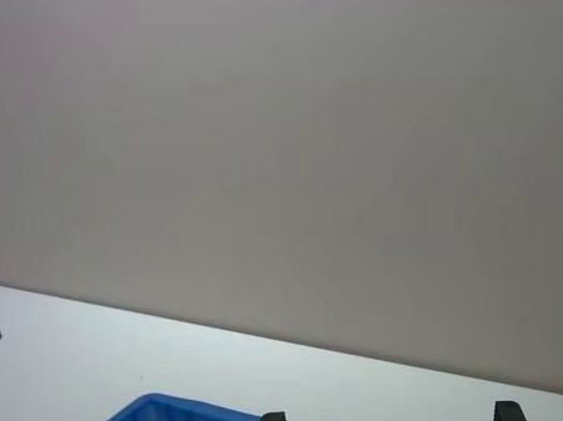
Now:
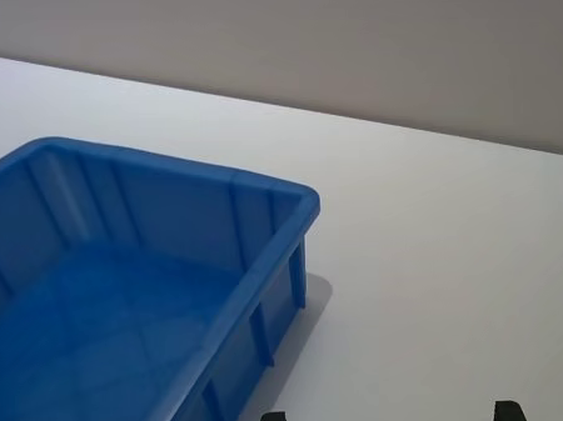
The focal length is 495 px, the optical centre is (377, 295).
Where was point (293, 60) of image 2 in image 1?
[322, 316]
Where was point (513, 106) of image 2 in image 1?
[487, 351]
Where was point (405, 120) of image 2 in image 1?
[406, 359]
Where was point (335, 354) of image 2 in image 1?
out of view
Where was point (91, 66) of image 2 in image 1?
[179, 316]
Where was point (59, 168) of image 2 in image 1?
[154, 414]
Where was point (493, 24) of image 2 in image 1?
[464, 297]
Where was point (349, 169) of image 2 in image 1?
[358, 402]
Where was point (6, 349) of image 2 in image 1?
out of view
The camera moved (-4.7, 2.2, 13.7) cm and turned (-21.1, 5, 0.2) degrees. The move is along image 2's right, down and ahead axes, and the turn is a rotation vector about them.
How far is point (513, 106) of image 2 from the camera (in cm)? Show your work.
Same point in image 1: (487, 351)
Lens distortion: small
With the camera's turn undone = (487, 351) rotated by (21.1, -5, -0.2) degrees = (444, 166)
Parallax in x = 444 - 513 = -69 px
Pixels from centre = 444 - 377 = 67 px
Depth = (focal length * move right - pixels from centre * move ahead) / parallax = (495 * (-4.7) - 67 * 13.7) / (-69) = (-2326.5 - 917.9) / (-69) = -3244.4 / (-69) = 47.0 cm
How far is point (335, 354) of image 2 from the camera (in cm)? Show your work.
Same point in image 1: out of view, so can't triangulate
Estimated depth ~ 28.4 cm
